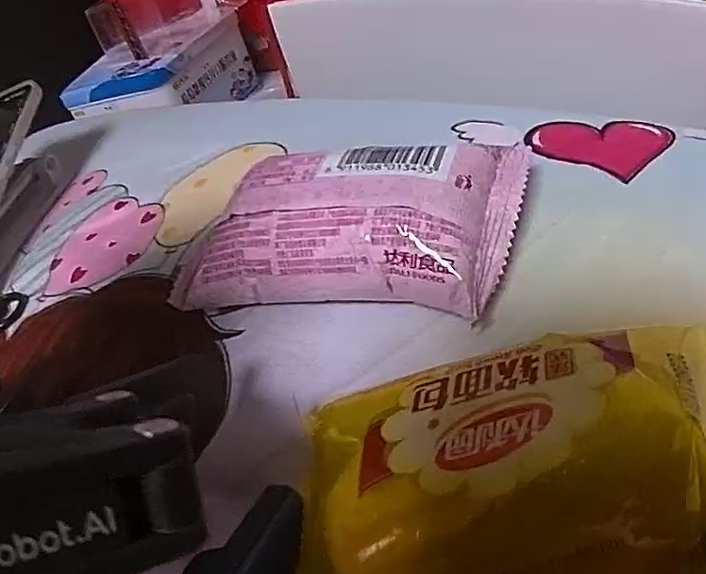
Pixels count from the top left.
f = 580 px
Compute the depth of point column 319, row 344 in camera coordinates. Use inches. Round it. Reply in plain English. I'd say 7 inches.
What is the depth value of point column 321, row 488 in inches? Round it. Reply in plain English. I'd say 4 inches.
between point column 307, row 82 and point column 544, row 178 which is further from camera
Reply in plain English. That's point column 307, row 82.
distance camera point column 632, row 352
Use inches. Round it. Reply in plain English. Around 4 inches.
